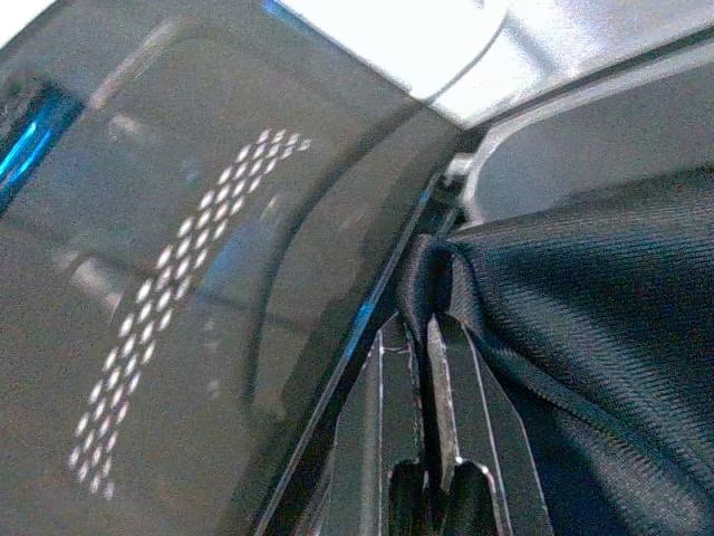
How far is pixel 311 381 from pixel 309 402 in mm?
14

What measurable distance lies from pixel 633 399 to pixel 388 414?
52 mm

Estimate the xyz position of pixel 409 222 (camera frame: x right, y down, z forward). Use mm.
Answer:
(34, -32, 319)

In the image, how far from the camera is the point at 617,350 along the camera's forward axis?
0.092 metres

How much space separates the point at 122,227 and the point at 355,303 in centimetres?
15.6

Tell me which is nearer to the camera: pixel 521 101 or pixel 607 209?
pixel 607 209

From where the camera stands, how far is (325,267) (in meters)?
0.315

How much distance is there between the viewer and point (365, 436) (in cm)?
7.0

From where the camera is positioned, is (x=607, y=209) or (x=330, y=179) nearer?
(x=607, y=209)

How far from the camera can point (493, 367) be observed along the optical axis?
10.2 centimetres

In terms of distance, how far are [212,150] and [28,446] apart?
19.6cm

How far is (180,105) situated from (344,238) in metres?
0.134

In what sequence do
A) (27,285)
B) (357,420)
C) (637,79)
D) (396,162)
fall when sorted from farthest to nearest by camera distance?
1. (396,162)
2. (27,285)
3. (637,79)
4. (357,420)

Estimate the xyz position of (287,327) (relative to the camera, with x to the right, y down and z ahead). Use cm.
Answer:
(-5.0, 4.0, 30.4)

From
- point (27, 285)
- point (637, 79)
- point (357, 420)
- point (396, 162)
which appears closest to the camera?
point (357, 420)

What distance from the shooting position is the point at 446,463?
0.218 feet

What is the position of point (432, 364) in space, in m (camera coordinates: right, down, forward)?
(0.013, 0.018, 0.083)

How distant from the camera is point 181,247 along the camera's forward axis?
278 millimetres

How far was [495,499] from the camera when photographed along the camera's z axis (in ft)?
0.195

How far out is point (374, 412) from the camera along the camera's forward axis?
0.240ft

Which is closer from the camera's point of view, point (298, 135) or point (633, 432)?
point (633, 432)

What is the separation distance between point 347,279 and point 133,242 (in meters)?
0.139

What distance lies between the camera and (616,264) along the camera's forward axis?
0.297 ft
